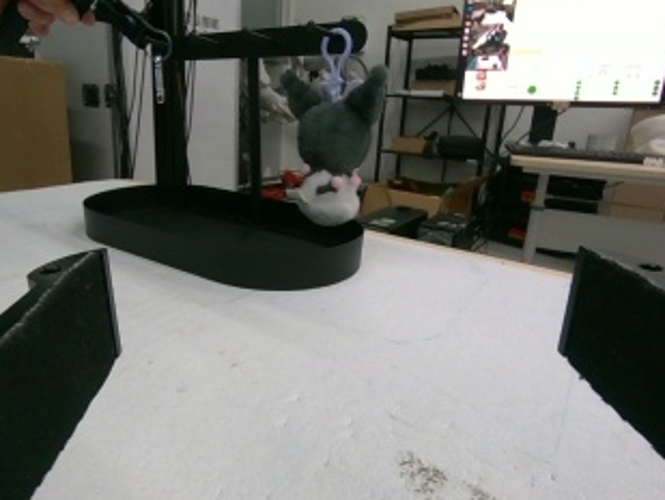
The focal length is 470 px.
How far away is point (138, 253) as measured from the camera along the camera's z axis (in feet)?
1.274

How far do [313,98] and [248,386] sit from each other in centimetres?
25.5

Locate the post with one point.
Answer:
(158, 65)

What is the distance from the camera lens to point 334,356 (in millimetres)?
261

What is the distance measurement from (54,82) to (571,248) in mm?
2182

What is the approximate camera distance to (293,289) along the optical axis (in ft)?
1.131

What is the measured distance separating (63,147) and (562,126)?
8.575ft

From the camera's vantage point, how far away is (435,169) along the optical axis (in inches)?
127.06

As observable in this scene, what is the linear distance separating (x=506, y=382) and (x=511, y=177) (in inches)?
104.45

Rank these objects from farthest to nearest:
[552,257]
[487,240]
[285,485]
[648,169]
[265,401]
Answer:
1. [487,240]
2. [552,257]
3. [648,169]
4. [265,401]
5. [285,485]

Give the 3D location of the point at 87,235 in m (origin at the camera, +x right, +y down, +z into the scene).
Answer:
(-0.238, -0.013, 0.432)

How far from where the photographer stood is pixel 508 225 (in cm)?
285.8

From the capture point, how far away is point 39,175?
1911mm

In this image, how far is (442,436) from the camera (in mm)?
205

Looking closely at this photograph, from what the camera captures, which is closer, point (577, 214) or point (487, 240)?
point (577, 214)

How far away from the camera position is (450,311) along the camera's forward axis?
0.330 m

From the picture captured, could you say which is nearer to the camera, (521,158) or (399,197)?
(521,158)

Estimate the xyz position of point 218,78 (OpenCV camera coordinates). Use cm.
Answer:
(-61.8, -92.4, 247.0)
